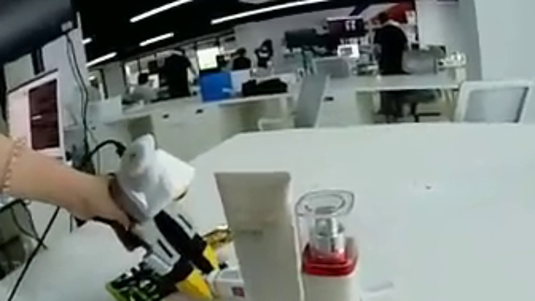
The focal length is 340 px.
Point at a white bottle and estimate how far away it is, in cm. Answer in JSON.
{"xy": [328, 269], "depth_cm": 22.1}
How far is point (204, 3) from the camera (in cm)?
510.2
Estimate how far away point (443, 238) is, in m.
0.435
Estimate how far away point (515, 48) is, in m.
2.031
